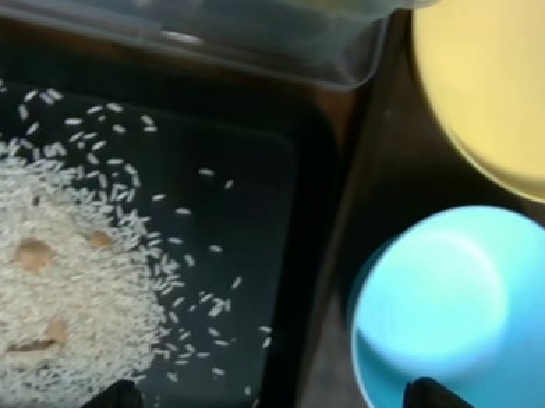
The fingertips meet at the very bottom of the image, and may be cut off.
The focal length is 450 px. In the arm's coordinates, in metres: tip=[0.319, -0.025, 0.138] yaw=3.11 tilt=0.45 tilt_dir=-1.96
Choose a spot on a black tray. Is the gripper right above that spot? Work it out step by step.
Black tray: pixel (247, 132)
Spot straight below the gripper: (222, 298)
Error right in the image ≈ 0.011 m
Error up in the image ≈ 0.086 m
Image right, in the arm's axes = (cos(yaw), sin(yaw)) = (cos(3.11), sin(3.11)) = (-1.000, 0.032)
Image up, in the arm's axes = (-sin(yaw), cos(yaw)) = (-0.032, -1.000)
Move = error right · image right + error up · image up = 0.011 · (-1.000, 0.032) + 0.086 · (-0.032, -1.000) = (-0.014, -0.086) m
Target = tip + move = (0.319, -0.025) + (-0.014, -0.086) = (0.305, -0.111) m
Distance to move = √((-0.014)² + (-0.086)²) = 0.087 m
Lined up (within 0.02 m)? 0.087 ≥ 0.02, so no
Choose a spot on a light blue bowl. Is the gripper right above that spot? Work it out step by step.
Light blue bowl: pixel (470, 318)
Spot straight below the gripper: (222, 298)
Error right in the image ≈ 0.140 m
Error up in the image ≈ -0.013 m
Image right, in the arm's axes = (cos(yaw), sin(yaw)) = (cos(3.11), sin(3.11)) = (-1.000, 0.032)
Image up, in the arm's axes = (-sin(yaw), cos(yaw)) = (-0.032, -1.000)
Move = error right · image right + error up · image up = 0.140 · (-1.000, 0.032) + (-0.013) · (-0.032, -1.000) = (-0.140, 0.017) m
Target = tip + move = (0.319, -0.025) + (-0.140, 0.017) = (0.179, -0.008) m
Distance to move = √((-0.140)² + 0.017²) = 0.141 m
Lined up (within 0.02 m)? 0.141 ≥ 0.02, so no
